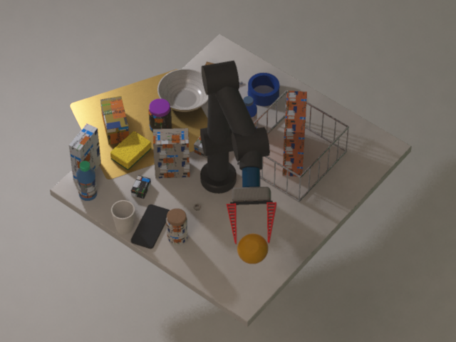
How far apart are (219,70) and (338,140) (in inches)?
22.77

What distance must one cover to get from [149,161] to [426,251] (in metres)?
1.16

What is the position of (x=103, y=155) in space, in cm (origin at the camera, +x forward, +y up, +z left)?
(486.8, 4.7, 38.0)

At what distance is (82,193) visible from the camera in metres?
4.74

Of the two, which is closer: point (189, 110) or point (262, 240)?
point (262, 240)

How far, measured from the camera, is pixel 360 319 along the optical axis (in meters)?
5.32

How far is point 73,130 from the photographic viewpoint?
5821mm

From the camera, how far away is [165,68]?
6.01 m

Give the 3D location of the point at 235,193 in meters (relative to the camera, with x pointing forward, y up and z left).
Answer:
(4.355, -0.061, -0.020)

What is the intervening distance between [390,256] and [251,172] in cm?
124.6

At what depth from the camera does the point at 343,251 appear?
5.49 m

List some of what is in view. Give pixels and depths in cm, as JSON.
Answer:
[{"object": "box", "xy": [140, 187], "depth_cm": 476.0}, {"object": "sponge", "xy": [130, 150], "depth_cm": 483.7}]

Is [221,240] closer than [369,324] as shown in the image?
Yes

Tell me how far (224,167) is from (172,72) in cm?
44.9

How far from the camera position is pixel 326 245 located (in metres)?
5.50

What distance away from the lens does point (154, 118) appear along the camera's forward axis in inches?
191.12

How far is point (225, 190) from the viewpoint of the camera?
4.77m

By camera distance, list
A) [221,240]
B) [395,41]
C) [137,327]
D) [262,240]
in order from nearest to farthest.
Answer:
[262,240] → [221,240] → [137,327] → [395,41]
